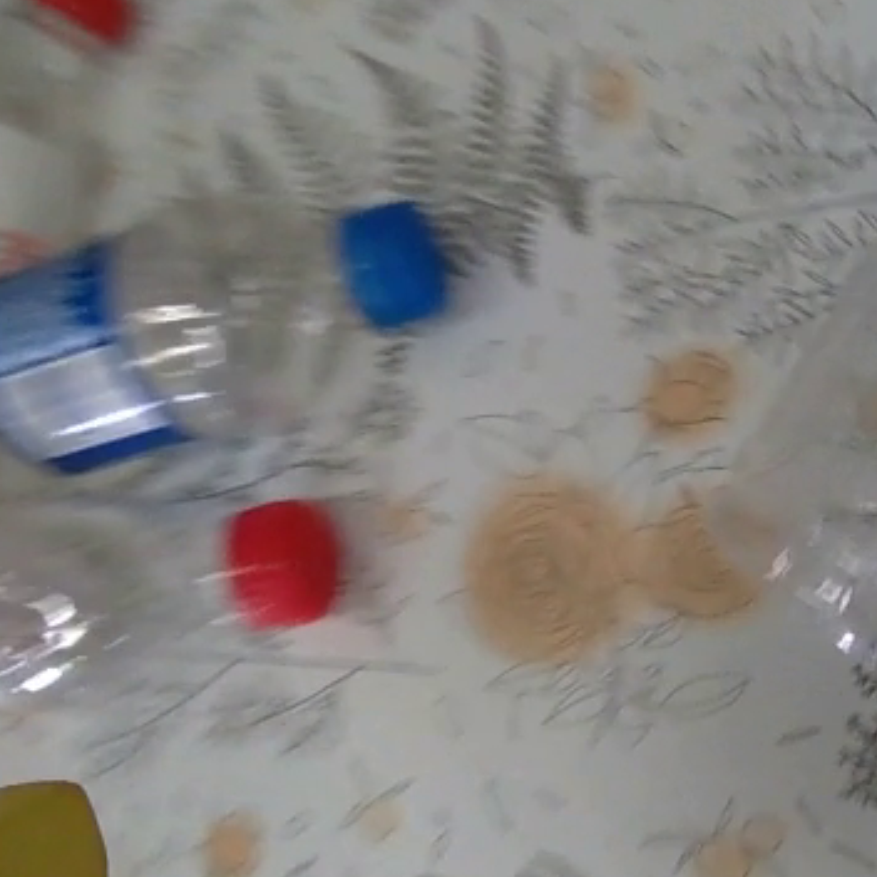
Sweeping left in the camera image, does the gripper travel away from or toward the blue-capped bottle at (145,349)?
Toward.
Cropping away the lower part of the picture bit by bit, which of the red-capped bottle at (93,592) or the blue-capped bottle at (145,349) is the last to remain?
The blue-capped bottle.
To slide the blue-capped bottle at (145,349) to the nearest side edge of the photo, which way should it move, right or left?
Left.
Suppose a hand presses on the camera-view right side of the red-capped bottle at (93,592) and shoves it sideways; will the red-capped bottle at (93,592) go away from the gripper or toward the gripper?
Away from the gripper.
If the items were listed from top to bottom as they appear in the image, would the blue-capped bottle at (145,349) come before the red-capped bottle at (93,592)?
Yes.
